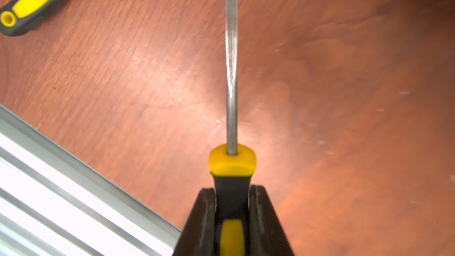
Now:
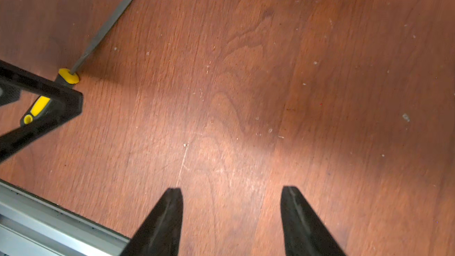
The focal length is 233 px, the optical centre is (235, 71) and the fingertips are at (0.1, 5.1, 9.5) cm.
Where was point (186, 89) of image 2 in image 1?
[243, 59]
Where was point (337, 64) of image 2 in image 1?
[426, 104]
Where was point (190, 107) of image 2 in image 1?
[241, 83]
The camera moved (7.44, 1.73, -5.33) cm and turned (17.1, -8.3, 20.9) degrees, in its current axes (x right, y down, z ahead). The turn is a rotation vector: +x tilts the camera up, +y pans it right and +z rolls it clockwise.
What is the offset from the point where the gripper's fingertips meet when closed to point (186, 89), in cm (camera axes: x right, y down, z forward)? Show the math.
Match in image 1: (243, 59)
Lens distortion: small
Without the rotation = (243, 59) rotated by (-17.1, 8.3, -20.9) degrees = (285, 120)
Disparity in x = 285 - 186 = 99 px
Pixels from centre = 285 - 235 = 50 px
Depth = (focal length * move right - pixels from centre * move ahead) / disparity = (233 * 7.44 - 50 * (-5.33)) / 99 = (1733.52 - (-266.5)) / 99 = 2000.02 / 99 = 20.2 cm
Right of the camera = (x - centre x) * depth / focal length = (186 - 235) * 20.2 / 233 = -4.2 cm
Down from the camera = (y - centre y) * depth / focal length = (89 - 71) * 20.2 / 233 = 1.6 cm
From the fingertips = (right, down, depth) - fingertips = (-4.2, 1.6, 20.2) - (0.1, 5.1, 9.5) = (-4.3, -3.5, 10.7) cm
Between the fingers? no
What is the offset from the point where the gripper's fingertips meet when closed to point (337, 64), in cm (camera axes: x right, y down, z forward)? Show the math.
Match in image 1: (426, 104)
Lens distortion: small
Without the rotation = (426, 104) rotated by (-17.1, 8.3, -20.9) degrees = (514, 94)
Disparity in x = 514 - 337 = 177 px
Pixels from centre = 514 - 235 = 279 px
Depth = (focal length * move right - pixels from centre * move ahead) / disparity = (233 * 7.44 - 279 * (-5.33)) / 177 = (1733.52 - (-1487.07)) / 177 = 3220.59 / 177 = 18.2 cm
Right of the camera = (x - centre x) * depth / focal length = (337 - 235) * 18.2 / 233 = 8.0 cm
Down from the camera = (y - centre y) * depth / focal length = (64 - 71) * 18.2 / 233 = -0.5 cm
From the fingertips = (right, down, depth) - fingertips = (8.0, -0.5, 18.2) - (0.1, 5.1, 9.5) = (7.9, -5.6, 8.7) cm
Between the fingers? no
